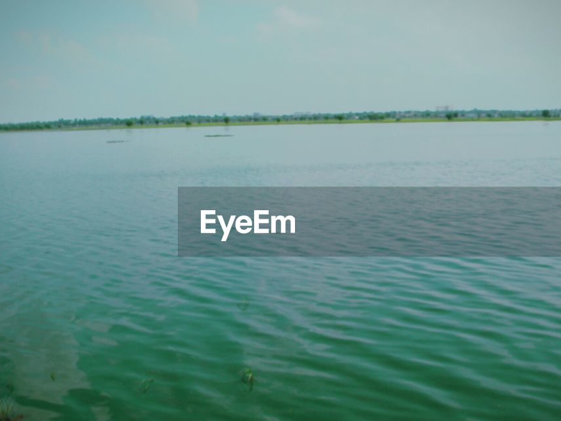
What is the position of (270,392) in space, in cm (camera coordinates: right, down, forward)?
(-21, 401, 1295)

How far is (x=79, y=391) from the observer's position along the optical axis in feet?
44.2

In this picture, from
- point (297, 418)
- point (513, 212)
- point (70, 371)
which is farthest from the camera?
point (513, 212)

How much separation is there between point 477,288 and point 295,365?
845cm

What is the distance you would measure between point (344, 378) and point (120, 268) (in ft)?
43.3

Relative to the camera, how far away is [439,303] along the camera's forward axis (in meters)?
18.3

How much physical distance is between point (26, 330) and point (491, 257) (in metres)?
17.7

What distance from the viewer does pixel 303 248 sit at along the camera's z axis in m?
27.1

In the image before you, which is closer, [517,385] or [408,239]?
[517,385]

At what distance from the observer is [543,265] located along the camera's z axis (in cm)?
2290

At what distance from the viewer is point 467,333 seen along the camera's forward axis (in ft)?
51.4

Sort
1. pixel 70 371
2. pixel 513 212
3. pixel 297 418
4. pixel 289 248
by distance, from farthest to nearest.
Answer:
1. pixel 513 212
2. pixel 289 248
3. pixel 70 371
4. pixel 297 418

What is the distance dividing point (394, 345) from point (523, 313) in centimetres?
469

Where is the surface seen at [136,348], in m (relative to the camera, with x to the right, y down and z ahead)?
(-3.79, 3.66, 15.69)

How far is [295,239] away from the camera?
94.9 ft

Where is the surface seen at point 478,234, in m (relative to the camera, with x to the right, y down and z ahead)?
(9.85, 1.22, 29.00)

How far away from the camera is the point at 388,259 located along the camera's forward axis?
24211 mm

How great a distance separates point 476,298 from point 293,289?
6092 millimetres

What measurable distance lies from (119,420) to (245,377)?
293 cm

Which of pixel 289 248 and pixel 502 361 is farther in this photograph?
pixel 289 248

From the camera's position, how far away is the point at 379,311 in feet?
58.1

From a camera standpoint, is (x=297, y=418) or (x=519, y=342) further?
(x=519, y=342)

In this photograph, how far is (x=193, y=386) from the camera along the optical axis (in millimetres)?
13424
